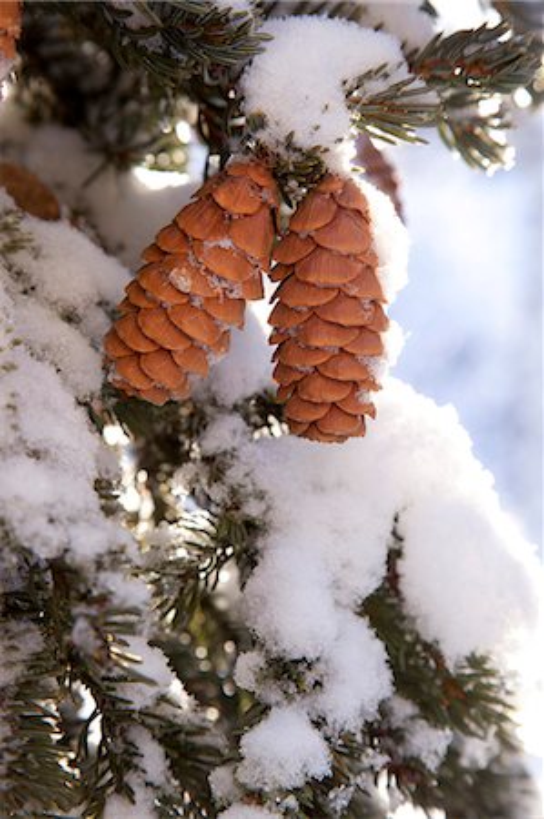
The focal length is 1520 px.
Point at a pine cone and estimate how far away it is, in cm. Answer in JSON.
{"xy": [328, 313], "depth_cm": 57.0}
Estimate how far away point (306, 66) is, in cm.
56.7
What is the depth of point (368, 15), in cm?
63.5
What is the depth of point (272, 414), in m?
0.655
